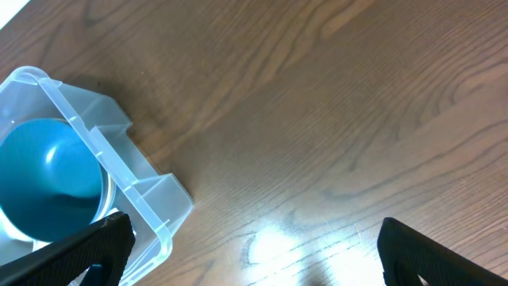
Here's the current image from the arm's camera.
Q1. Estimate the left/right move needed to align the gripper with the container located at <151, 197>.
(A) left: 12.2 centimetres
(B) right: 12.2 centimetres
A1. A

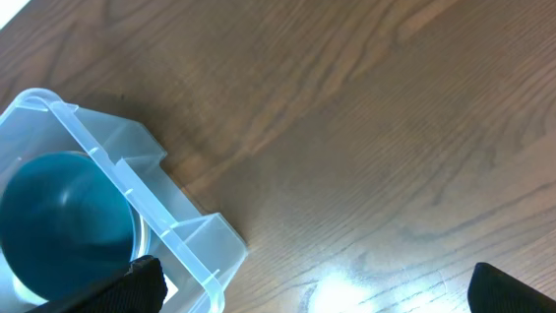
Q2. Estimate the left/right move needed to align the gripper with the container located at <46, 125>.
(A) right: 27.5 centimetres
(B) left: 27.5 centimetres
A2. B

